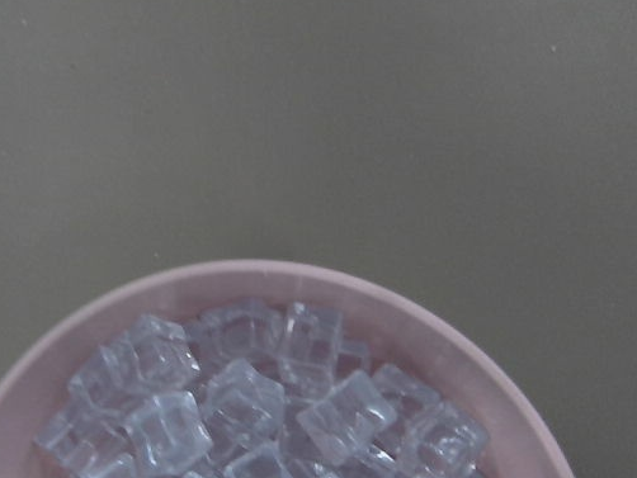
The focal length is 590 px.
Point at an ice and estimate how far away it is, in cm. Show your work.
Position in the image: (343, 422)
Edge pixels: (315, 442), (379, 394)
Size in the image = √((379 - 315)² + (442 - 394)²) = 80 px
True size ≈ 2.8 cm
Depth = focal length · true size / size in the image = 590 · 2.8 / 80 = 20.6 cm
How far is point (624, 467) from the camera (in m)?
0.25
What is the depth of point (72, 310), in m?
0.29
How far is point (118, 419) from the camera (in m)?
0.21
